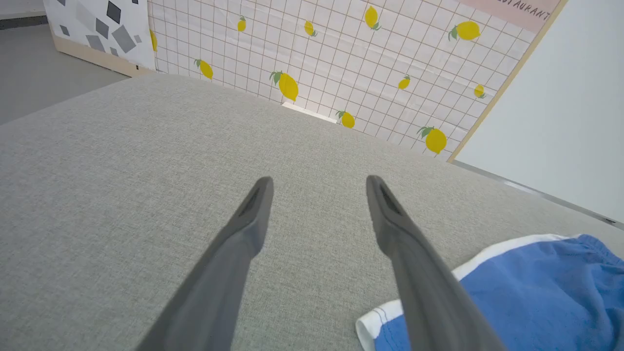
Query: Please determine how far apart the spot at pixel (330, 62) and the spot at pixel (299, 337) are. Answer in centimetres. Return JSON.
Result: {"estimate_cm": 81.2}
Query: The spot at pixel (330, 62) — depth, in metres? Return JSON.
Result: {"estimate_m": 0.811}
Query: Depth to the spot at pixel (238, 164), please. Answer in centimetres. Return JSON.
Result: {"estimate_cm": 25.4}
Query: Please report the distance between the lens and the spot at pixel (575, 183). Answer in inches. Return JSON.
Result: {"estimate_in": 40.3}
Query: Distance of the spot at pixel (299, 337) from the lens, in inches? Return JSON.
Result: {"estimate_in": 5.9}
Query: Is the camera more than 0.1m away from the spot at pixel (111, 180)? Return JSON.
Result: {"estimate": true}
